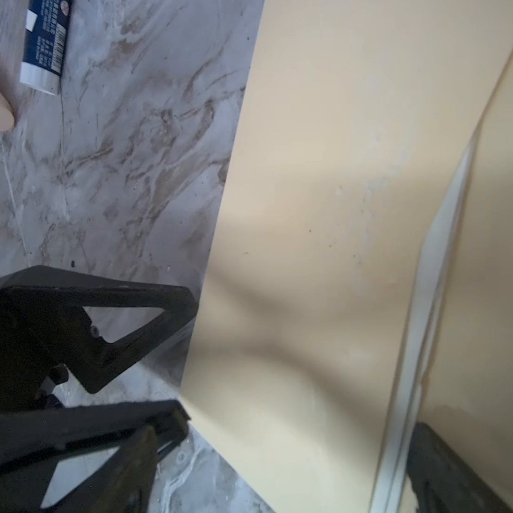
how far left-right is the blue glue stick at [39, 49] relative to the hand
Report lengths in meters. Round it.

Left: 0.19 metres.

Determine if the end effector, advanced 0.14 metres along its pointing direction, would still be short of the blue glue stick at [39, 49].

Yep.

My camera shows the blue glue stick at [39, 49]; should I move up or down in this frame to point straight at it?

Up.

